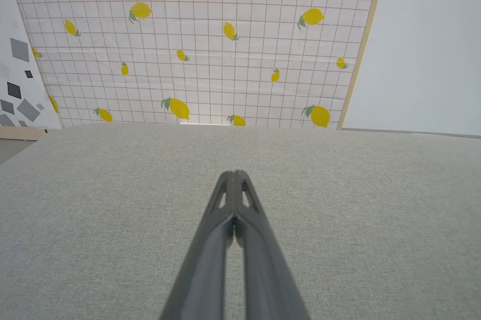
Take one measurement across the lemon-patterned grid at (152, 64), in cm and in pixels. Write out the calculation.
Physical span: about 125.6 cm
Edges: (38, 64), (354, 64)
Span in pixels = 354 - 38 = 316 px
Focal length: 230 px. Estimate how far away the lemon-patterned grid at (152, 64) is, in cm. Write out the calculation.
Distance = focal length * physical span / span in pixels = 230 * 125.6 / 316 = 91.4 cm
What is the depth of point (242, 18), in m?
0.80
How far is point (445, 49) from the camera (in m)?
0.94
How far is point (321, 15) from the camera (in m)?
0.78
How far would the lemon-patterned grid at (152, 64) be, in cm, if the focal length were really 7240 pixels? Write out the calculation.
Distance = focal length * physical span / span in pixels = 7240 * 125.6 / 316 = 2877.7 cm
